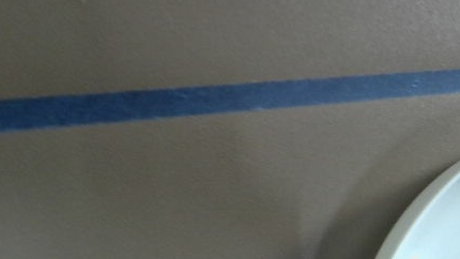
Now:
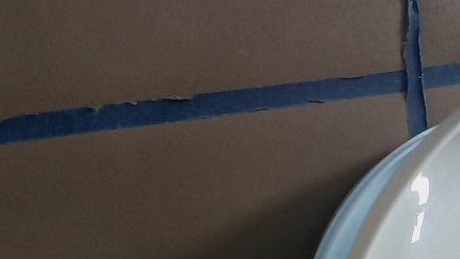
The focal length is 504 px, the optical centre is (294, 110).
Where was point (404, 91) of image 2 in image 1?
out of view
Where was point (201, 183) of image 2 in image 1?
out of view
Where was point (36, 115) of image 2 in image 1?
out of view
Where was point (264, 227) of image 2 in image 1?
out of view
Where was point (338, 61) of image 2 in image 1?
out of view
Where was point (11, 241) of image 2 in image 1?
out of view
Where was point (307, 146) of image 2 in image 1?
out of view
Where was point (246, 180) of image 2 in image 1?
out of view
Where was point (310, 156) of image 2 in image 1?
out of view
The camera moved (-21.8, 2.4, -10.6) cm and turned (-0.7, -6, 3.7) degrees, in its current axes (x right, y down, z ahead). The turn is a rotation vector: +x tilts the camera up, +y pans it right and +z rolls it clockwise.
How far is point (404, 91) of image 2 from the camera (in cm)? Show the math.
In image 1: out of view, so can't triangulate
Estimated depth ≈ 22.4 cm
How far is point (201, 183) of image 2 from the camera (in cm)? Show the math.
In image 1: out of view, so can't triangulate
Estimated depth ≈ 20.1 cm
